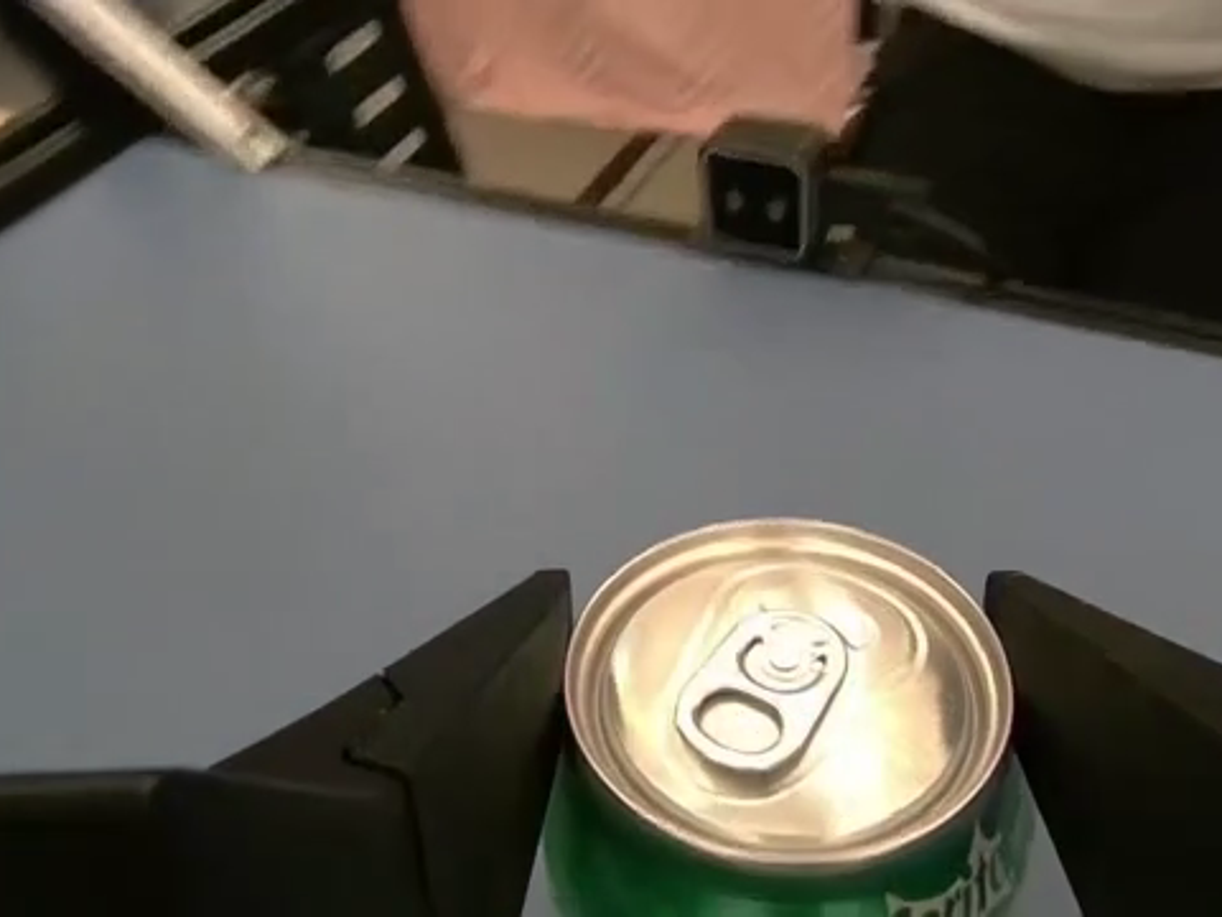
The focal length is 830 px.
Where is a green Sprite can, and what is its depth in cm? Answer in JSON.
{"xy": [790, 780], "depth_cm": 8.7}
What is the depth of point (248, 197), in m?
0.429
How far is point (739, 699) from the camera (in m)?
0.092
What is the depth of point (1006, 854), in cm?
9.0
